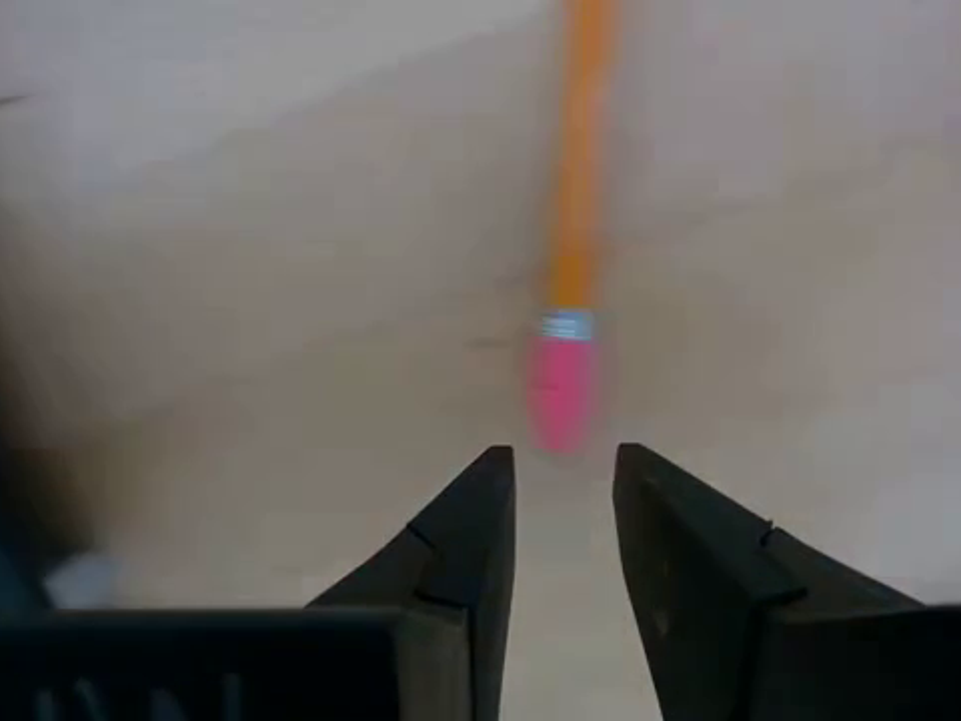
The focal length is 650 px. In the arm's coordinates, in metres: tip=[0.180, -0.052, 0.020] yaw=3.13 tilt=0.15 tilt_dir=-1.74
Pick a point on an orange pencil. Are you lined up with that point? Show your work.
Orange pencil: pixel (563, 353)
Where the gripper would land: (544, 428)
Gap right in the picture ≈ 0.004 m
Gap up in the picture ≈ 0.016 m
Picture right, in the arm's axes = (cos(yaw), sin(yaw)) = (cos(3.13), sin(3.13)) = (-1.000, 0.012)
Picture up, in the arm's axes = (-sin(yaw), cos(yaw)) = (-0.012, -1.000)
Move = gap right × picture right + gap up × picture up = 0.004 × (-1.000, 0.012) + 0.016 × (-0.012, -1.000) = (-0.004, -0.016) m
Goal = tip + move = (0.180, -0.052) + (-0.004, -0.016) = (0.176, -0.068) m
Distance to move = √((-0.004)² + (-0.016)²) = 0.016 m
Lined up (within 0.02 m)? 0.016 < 0.02, so yes
